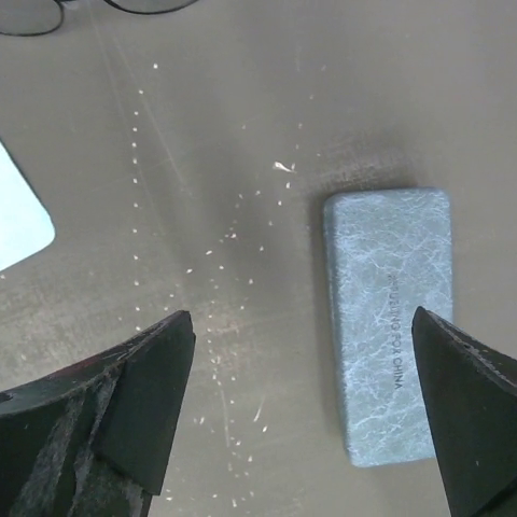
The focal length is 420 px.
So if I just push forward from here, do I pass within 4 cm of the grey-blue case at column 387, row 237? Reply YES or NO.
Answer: NO
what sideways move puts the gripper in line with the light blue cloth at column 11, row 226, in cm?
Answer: 16.4 cm left
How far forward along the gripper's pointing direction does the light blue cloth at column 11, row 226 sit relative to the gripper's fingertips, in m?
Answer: around 0.084 m
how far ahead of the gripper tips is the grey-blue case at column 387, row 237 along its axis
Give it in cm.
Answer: around 7.6 cm
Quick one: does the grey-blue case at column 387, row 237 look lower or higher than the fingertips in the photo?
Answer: higher
